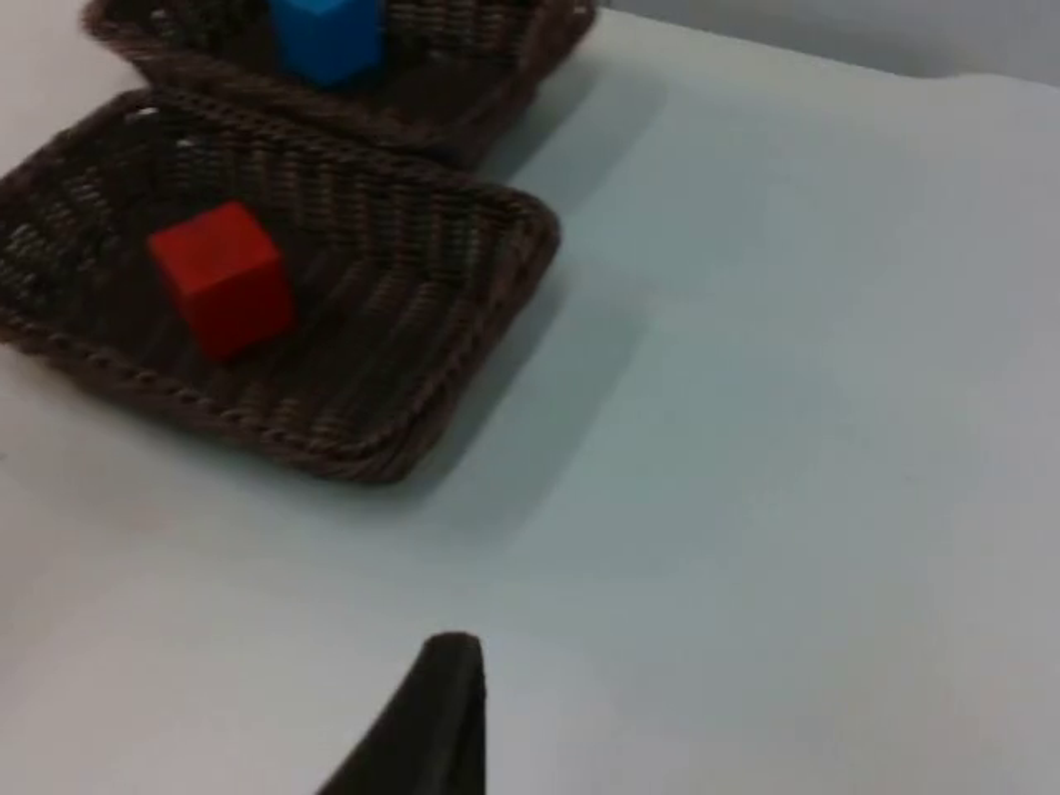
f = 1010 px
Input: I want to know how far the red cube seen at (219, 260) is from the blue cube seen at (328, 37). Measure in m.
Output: Straight line: 0.224 metres.
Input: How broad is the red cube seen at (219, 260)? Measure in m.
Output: I'd put it at 0.054 metres.
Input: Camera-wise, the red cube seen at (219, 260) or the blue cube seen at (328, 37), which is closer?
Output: That would be the red cube.
